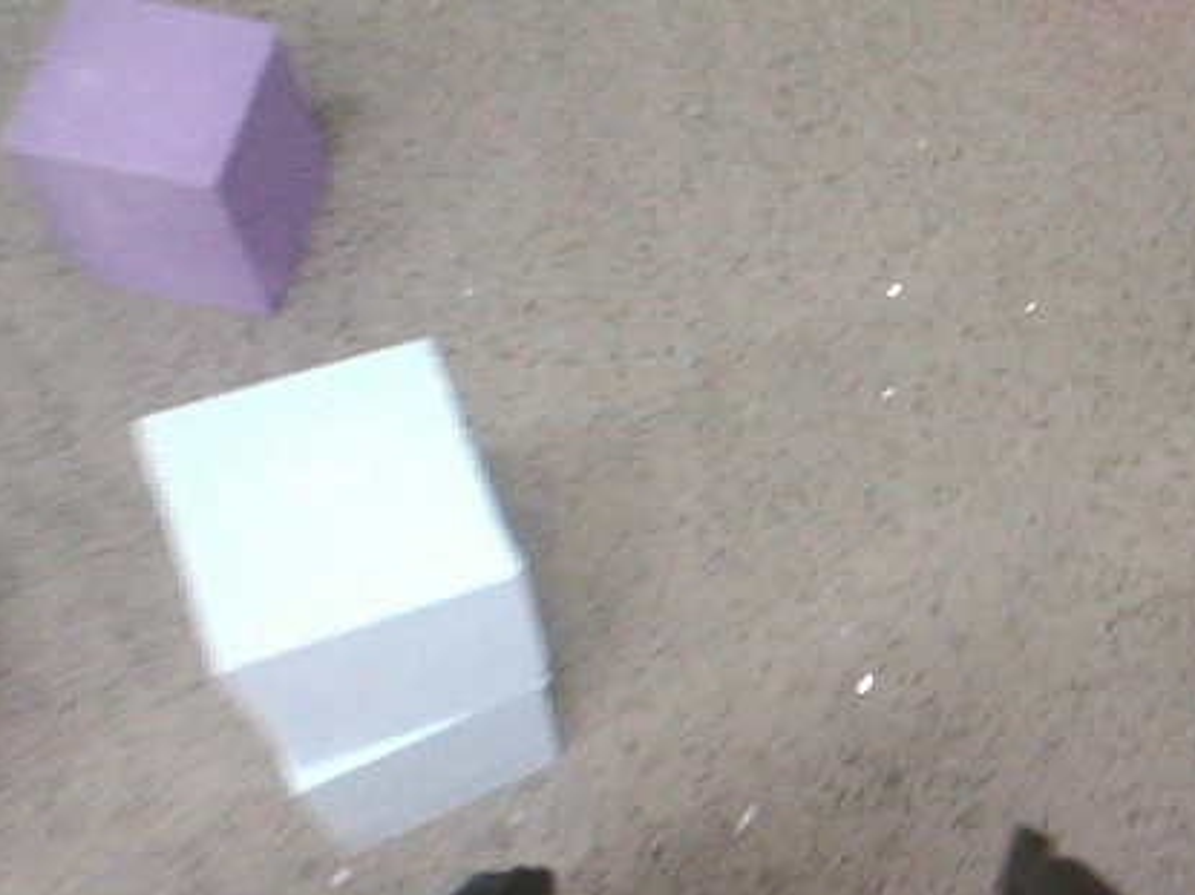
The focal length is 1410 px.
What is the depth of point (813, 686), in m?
0.397
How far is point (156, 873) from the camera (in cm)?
36.4
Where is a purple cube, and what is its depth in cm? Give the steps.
Position in the image: (159, 136)
Edge pixels: (13, 118), (326, 181)
Size in pixels = √((326 - 13)² + (181 - 118)²) = 319 px
True size ≈ 9.0 cm
Depth = focal length · true size / size in pixels = 1410 · 9.0 / 319 = 39.8 cm
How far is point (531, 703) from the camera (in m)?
0.334
